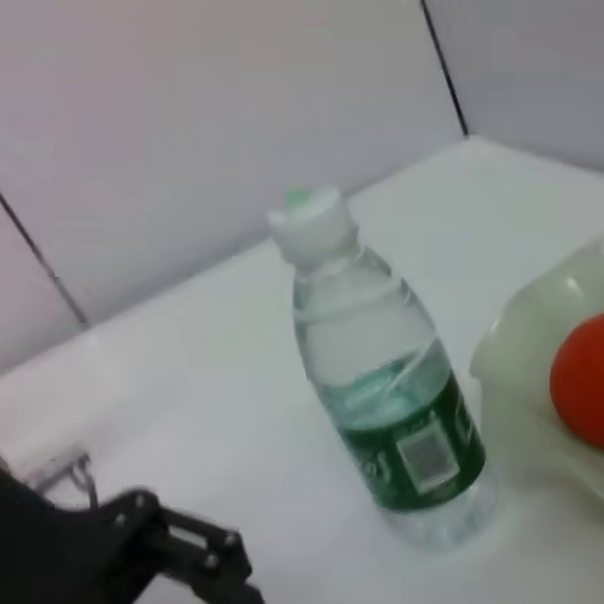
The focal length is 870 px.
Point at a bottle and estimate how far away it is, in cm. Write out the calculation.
Location: (389, 388)
Edges: (319, 397), (436, 335)
Size in pixels = sqrt((436 - 319)^2 + (397 - 335)^2) = 132 px
True size ≈ 5.7 cm
Depth = focal length * true size / size in pixels = 870 * 5.7 / 132 = 37.6 cm
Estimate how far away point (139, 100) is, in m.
0.740
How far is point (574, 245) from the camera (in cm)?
61.7
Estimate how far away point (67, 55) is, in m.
0.705
